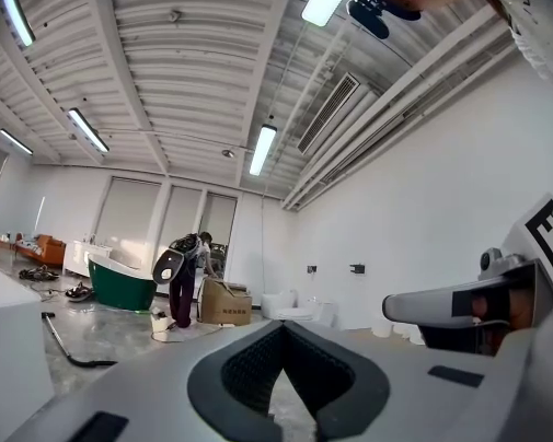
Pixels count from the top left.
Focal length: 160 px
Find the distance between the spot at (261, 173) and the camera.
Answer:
The camera is 3.51 meters from the spot at (261, 173).
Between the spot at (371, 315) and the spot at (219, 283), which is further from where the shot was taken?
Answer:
I think the spot at (219, 283).
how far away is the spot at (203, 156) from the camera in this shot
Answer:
It's about 3.17 meters away.
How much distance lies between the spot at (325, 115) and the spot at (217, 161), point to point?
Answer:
Best guess: 2.33 meters.
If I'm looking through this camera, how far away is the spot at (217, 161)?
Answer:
Estimated at 3.27 meters.
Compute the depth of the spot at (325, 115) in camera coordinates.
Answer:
I'd say 1.75 meters.
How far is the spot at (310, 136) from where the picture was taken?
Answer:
About 2.12 meters.
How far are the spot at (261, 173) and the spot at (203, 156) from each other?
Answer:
Roughly 1.24 meters in a straight line.
